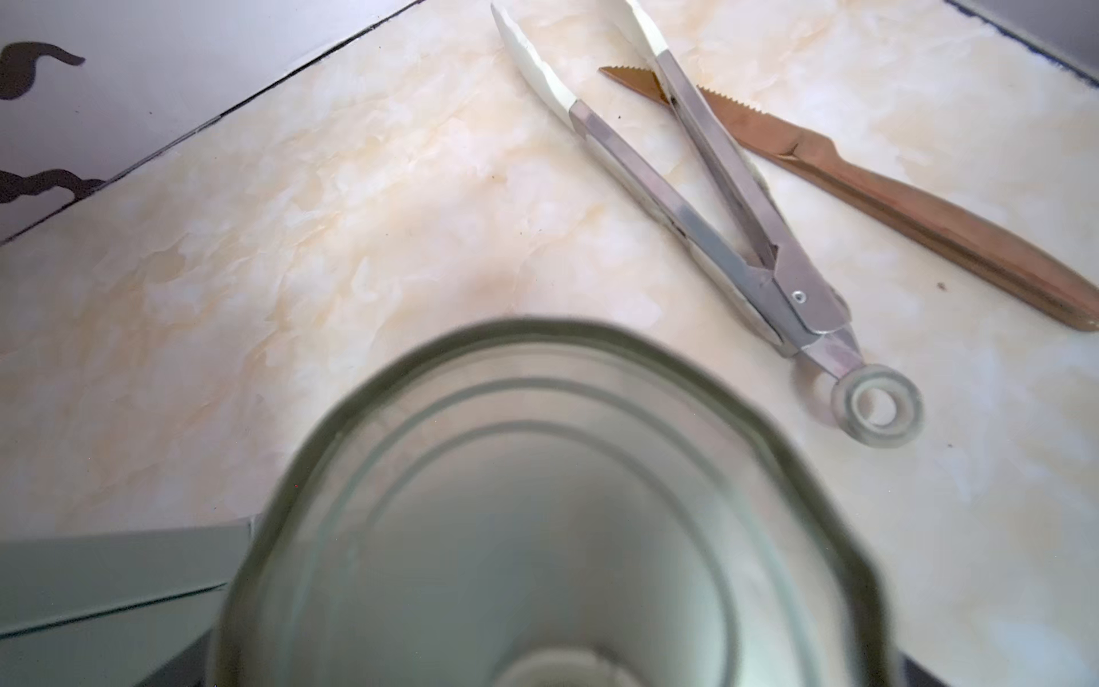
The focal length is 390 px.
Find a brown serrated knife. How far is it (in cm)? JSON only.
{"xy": [963, 237], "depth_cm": 14.1}
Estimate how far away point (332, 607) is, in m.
0.08
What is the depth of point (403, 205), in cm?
21.2
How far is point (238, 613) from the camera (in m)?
0.07
